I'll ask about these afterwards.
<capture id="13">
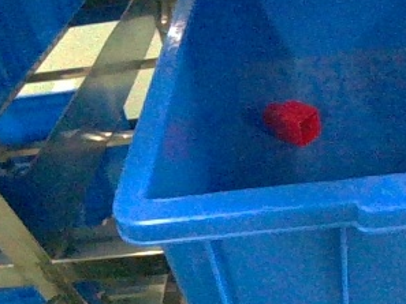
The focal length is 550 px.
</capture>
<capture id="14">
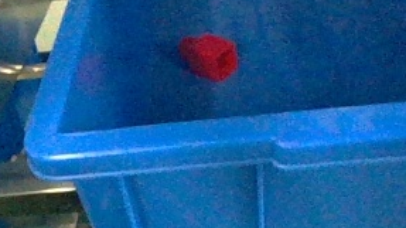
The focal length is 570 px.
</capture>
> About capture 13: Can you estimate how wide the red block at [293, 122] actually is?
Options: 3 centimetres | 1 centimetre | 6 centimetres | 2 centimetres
6 centimetres
